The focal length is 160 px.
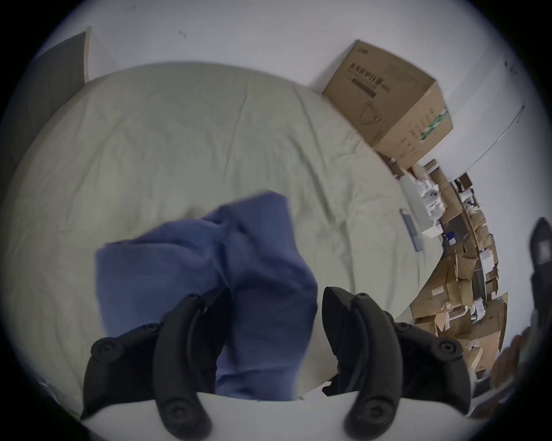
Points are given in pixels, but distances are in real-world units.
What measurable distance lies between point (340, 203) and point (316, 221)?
0.285ft

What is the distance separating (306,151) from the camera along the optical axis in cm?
35.5

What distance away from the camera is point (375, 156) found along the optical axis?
1.989 feet

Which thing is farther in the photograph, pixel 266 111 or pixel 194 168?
pixel 266 111

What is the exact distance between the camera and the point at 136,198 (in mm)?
166

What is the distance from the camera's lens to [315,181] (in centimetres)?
31.6

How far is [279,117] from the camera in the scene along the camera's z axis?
39.6 cm

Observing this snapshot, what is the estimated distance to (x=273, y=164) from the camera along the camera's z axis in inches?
11.37

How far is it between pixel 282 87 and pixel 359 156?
19.02 inches

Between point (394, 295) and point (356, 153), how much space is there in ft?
1.507

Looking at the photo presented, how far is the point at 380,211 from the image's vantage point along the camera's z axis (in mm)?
387

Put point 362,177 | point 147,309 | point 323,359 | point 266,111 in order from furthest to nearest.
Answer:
point 362,177
point 266,111
point 323,359
point 147,309

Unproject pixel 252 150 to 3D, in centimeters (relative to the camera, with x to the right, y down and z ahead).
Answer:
(-4.4, -13.2, 28.6)

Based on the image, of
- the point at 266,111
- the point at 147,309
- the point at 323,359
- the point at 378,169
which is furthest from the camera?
the point at 378,169

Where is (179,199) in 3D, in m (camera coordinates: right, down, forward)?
(-0.129, -0.029, 0.192)

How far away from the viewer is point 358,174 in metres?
0.421

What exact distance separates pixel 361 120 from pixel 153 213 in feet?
3.044

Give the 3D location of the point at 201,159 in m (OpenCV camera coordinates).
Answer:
(-0.120, -0.099, 0.233)

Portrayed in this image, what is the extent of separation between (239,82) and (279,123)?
314 millimetres

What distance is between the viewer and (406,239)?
40.3 cm

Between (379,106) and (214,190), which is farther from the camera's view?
(379,106)

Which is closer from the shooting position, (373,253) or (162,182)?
(162,182)

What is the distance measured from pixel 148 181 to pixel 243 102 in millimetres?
351
